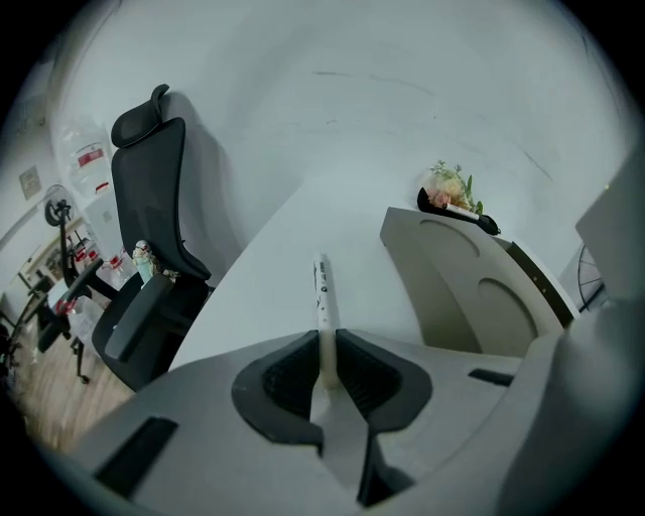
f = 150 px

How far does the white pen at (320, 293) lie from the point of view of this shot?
13.7 centimetres
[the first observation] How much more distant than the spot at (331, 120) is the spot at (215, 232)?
27.7 centimetres
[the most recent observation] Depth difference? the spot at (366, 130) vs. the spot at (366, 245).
10.6 centimetres
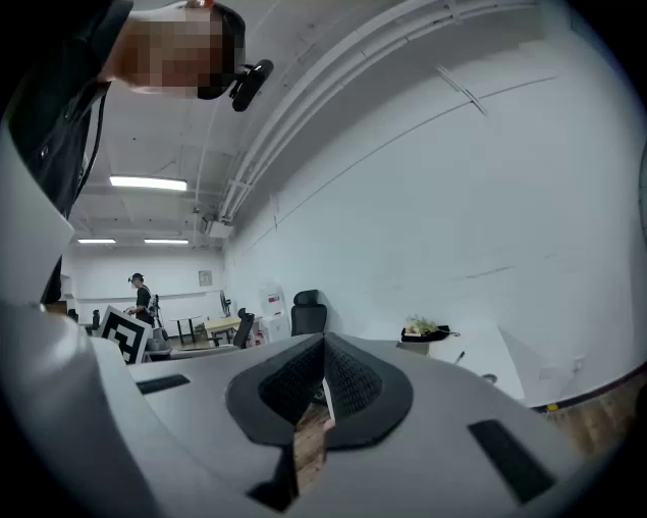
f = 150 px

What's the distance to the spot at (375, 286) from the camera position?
113.1 centimetres
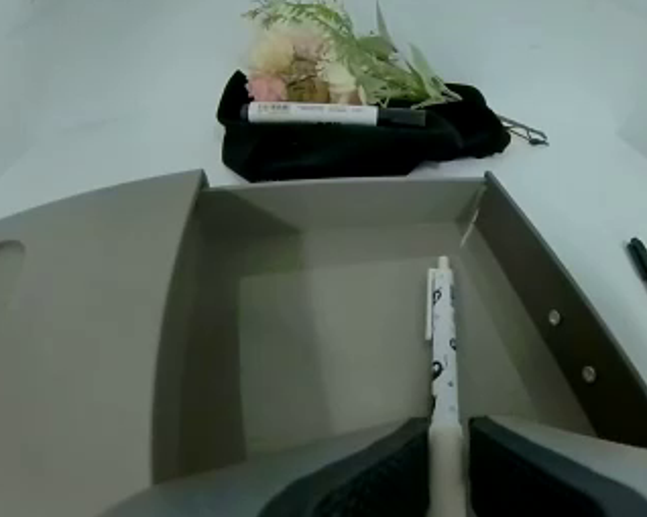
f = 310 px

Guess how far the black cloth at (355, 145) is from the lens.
22.4 centimetres
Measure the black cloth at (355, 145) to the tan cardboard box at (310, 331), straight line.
14.0 centimetres
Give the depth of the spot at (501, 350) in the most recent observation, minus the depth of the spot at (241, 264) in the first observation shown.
-4.5 centimetres
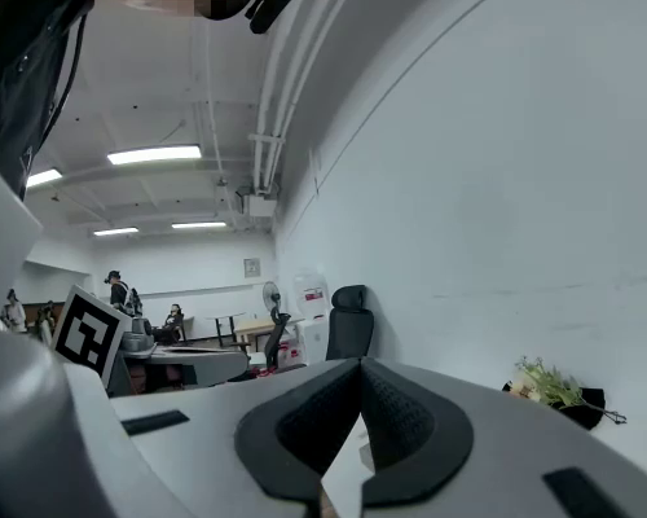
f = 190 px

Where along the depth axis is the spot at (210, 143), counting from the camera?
281.4 centimetres
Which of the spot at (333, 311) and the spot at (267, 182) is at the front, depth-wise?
the spot at (333, 311)
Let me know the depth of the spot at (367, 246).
117.3 centimetres
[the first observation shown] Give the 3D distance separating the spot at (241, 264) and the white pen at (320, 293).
10.7 centimetres
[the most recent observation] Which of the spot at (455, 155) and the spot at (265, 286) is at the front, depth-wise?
the spot at (455, 155)
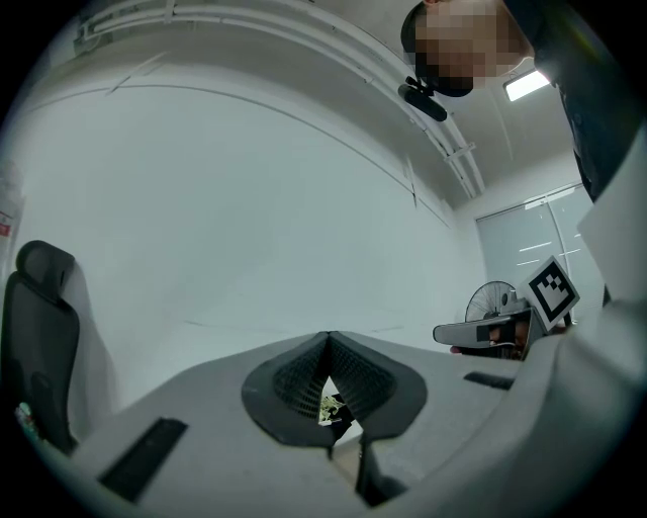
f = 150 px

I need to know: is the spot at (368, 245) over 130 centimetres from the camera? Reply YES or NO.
NO
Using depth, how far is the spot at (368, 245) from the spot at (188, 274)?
76.6 centimetres
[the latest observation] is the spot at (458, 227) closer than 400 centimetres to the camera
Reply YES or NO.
YES
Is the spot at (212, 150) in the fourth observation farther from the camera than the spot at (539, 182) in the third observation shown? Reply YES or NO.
YES
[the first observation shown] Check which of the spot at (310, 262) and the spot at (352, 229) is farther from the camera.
the spot at (352, 229)
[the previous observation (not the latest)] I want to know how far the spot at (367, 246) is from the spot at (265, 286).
404.8 centimetres
